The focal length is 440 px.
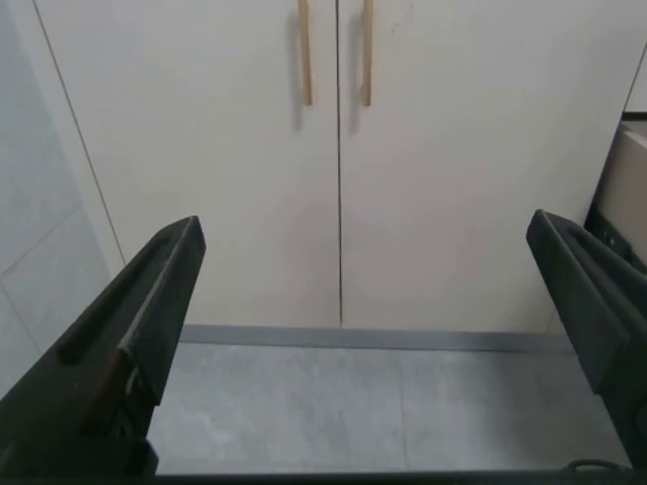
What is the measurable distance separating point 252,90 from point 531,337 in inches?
28.87

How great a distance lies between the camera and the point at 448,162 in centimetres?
66.1

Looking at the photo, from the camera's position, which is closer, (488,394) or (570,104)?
(570,104)

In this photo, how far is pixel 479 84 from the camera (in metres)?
0.594

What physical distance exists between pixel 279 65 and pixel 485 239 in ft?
1.402

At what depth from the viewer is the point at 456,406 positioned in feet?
2.767

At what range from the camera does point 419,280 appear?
797 mm

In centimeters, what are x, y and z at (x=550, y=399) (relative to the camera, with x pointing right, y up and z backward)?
(44.6, -30.9, -84.8)

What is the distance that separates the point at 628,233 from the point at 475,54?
331 millimetres

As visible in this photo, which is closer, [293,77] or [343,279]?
[293,77]

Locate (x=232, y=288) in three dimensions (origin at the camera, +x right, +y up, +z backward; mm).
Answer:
(-168, -87, -823)

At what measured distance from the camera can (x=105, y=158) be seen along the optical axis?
67.8 centimetres

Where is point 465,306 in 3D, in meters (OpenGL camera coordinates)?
(0.268, -0.121, -0.826)

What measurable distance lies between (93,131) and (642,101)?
77.7 centimetres

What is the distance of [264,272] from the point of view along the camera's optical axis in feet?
2.618

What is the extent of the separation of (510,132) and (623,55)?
163 millimetres

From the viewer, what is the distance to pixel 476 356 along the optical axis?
3.043 feet

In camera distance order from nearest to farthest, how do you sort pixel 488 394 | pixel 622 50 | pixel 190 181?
pixel 622 50, pixel 190 181, pixel 488 394

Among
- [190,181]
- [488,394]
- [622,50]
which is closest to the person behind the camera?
[622,50]

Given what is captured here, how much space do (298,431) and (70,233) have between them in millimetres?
517

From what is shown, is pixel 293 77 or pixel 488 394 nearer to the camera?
pixel 293 77

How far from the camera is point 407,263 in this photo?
2.537ft

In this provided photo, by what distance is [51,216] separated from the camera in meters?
0.651
